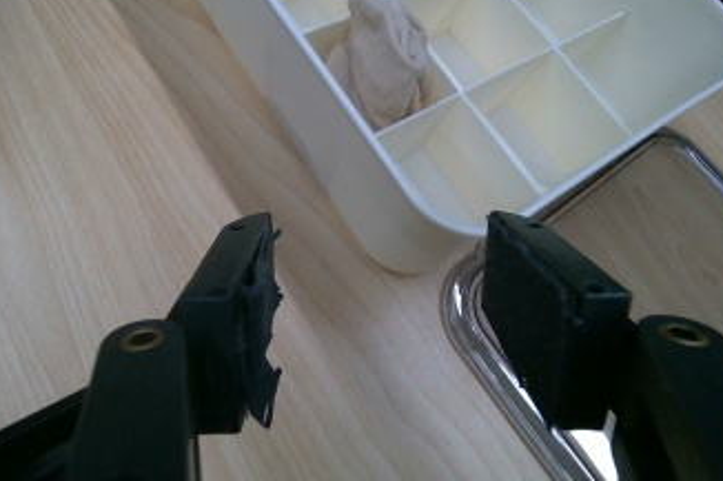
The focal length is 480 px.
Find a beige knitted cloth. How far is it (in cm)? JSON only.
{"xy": [380, 60], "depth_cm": 19.6}
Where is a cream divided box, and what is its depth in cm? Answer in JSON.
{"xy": [586, 41], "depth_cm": 25.2}
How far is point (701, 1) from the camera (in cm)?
22.8
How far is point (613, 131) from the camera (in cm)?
22.8
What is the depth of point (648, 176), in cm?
27.8
